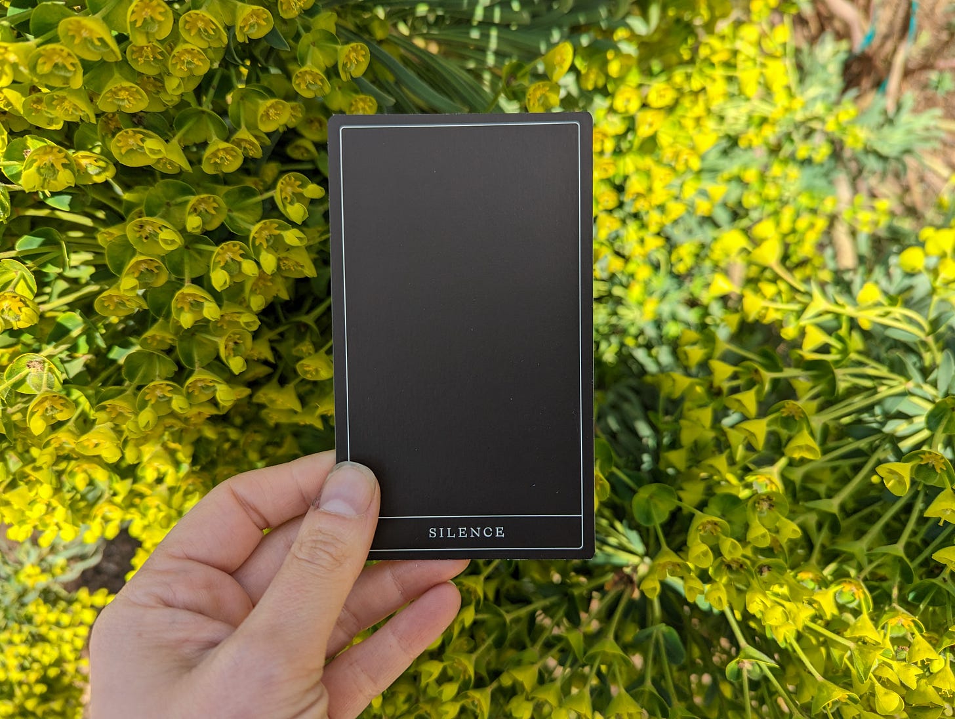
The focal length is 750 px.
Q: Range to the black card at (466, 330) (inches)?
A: 8.0 inches.
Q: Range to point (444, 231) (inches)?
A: 7.9 inches.
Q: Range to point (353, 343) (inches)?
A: 8.0 inches.
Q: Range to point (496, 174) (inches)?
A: 7.9 inches.
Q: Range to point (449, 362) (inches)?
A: 8.0 inches.
